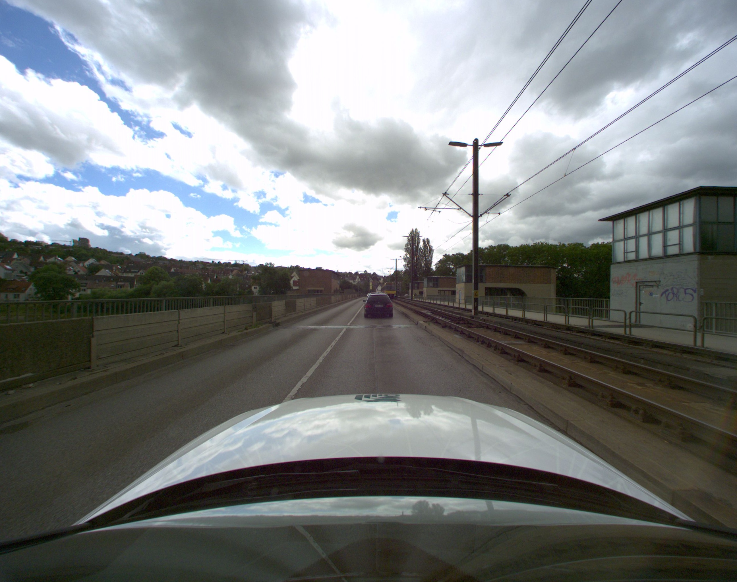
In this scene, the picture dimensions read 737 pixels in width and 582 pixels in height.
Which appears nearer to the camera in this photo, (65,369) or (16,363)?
(16,363)

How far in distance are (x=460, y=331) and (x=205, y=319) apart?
805cm

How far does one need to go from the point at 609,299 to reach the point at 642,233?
3562mm

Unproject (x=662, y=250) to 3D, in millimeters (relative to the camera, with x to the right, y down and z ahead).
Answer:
(12549, -1663, 12003)

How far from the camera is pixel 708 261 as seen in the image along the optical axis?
10.6 meters

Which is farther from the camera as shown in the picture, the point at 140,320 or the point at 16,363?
the point at 140,320

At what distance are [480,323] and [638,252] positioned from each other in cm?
891

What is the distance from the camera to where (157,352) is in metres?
5.84

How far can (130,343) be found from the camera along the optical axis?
18.3 feet

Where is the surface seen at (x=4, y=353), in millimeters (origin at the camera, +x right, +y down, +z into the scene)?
(-4915, 843, 3667)

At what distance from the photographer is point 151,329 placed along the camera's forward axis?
20.1 feet

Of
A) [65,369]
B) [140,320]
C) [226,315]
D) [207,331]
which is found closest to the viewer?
[65,369]

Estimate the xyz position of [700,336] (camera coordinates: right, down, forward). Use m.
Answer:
(11.16, 1.60, 9.42)

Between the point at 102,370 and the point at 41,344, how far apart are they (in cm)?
83

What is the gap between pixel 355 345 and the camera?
7.78 m

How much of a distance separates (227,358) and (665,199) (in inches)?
686

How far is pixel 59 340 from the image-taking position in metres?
4.31

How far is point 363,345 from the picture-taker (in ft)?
25.3

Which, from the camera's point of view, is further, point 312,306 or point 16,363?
point 312,306

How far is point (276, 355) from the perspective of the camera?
6509 millimetres

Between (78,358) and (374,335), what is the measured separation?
7.03 meters

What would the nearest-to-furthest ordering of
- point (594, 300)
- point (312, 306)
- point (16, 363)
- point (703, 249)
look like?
point (16, 363), point (703, 249), point (594, 300), point (312, 306)

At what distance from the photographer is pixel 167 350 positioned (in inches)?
239
